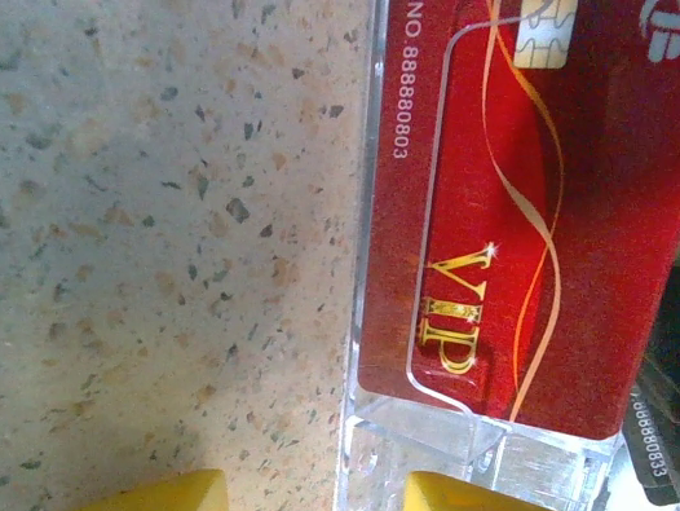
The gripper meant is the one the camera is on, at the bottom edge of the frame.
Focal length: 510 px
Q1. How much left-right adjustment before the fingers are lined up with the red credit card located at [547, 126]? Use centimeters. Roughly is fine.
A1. right 4cm

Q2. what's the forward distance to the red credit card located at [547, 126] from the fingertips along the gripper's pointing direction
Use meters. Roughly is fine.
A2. about 0.02m

